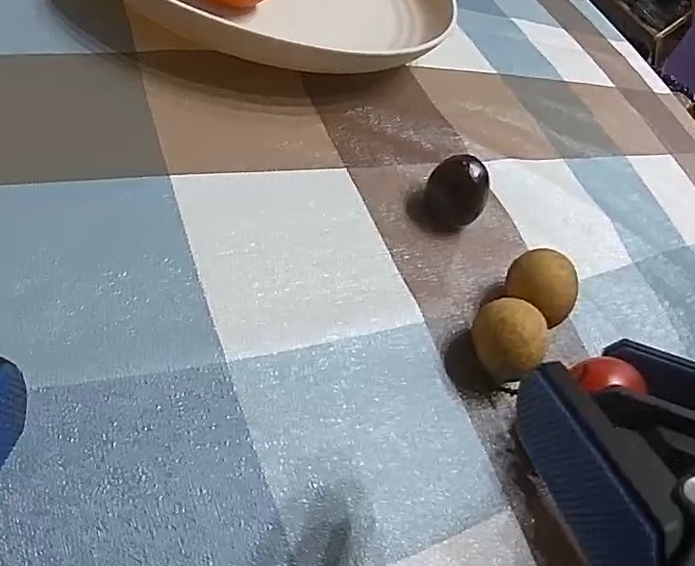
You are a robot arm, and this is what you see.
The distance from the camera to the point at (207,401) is 14.6 centimetres.
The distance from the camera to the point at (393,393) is 17.0 centimetres.
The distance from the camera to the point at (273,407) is 15.3 centimetres.
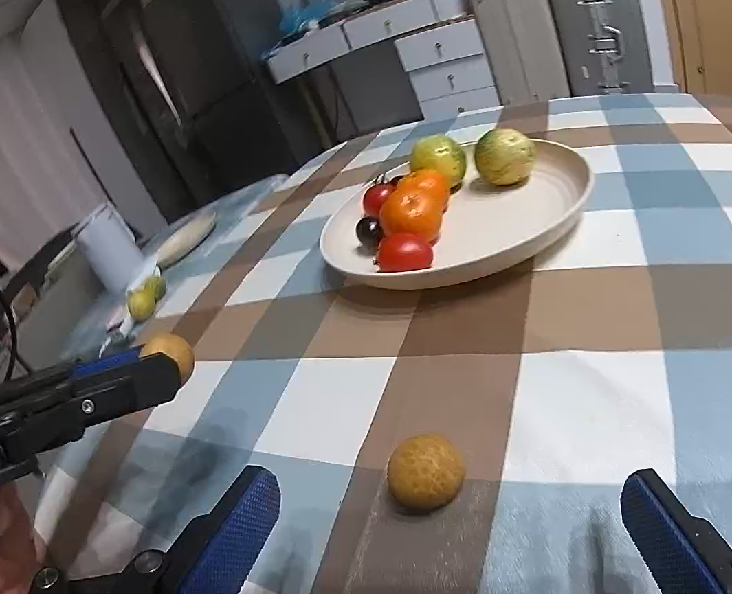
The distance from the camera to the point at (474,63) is 154.0 centimetres.
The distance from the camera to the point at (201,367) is 30.6 centimetres.
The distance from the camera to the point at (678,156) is 27.5 centimetres.
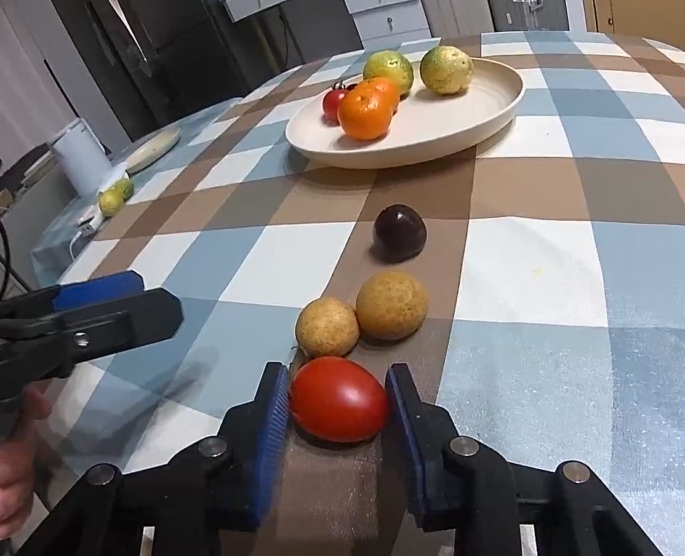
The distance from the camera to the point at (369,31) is 155.2 centimetres.
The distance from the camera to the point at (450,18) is 137.3 centimetres.
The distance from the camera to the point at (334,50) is 209.4 centimetres.
